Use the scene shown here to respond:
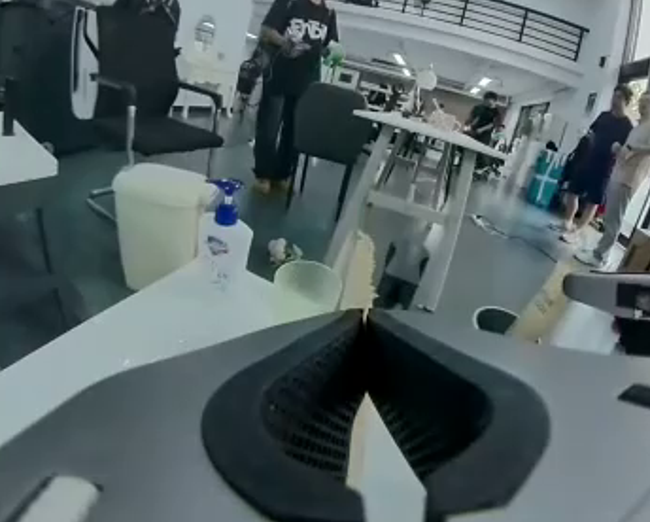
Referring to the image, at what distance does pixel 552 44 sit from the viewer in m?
3.201

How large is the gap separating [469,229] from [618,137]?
5.711 ft

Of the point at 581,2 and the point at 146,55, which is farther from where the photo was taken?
the point at 581,2

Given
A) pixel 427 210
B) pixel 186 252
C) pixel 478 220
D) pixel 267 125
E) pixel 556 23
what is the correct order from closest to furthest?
pixel 186 252
pixel 427 210
pixel 267 125
pixel 478 220
pixel 556 23

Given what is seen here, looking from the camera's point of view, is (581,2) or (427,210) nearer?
(427,210)

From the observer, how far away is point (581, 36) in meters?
2.874

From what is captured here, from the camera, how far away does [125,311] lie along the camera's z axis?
0.342 meters

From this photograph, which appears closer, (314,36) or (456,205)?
(456,205)

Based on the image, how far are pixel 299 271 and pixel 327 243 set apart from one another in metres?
1.196

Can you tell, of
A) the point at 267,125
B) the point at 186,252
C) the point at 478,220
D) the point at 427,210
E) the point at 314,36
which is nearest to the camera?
the point at 186,252

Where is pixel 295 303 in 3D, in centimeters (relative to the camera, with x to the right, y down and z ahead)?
(-3.5, 5.2, 35.7)

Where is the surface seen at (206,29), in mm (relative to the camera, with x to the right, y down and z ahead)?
(-1750, -3009, 2922)

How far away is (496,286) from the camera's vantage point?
4.924 ft

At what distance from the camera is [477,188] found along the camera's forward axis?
3633mm

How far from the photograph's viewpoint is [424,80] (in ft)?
4.658

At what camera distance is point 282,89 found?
154.3cm

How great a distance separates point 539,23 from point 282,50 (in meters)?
5.465

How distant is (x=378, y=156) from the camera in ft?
3.237

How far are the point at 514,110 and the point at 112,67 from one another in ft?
21.866

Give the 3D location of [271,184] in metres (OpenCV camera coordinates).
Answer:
(-0.383, -0.517, 1.926)

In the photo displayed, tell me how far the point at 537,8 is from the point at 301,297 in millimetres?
6465

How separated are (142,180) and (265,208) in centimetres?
97.1

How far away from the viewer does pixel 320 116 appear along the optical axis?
1337 millimetres
